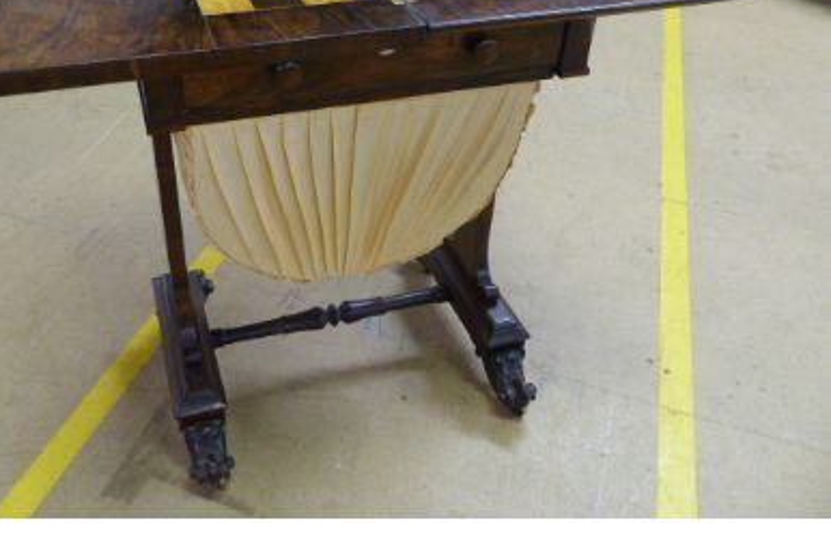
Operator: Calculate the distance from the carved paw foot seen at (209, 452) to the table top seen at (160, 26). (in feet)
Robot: 2.0 feet
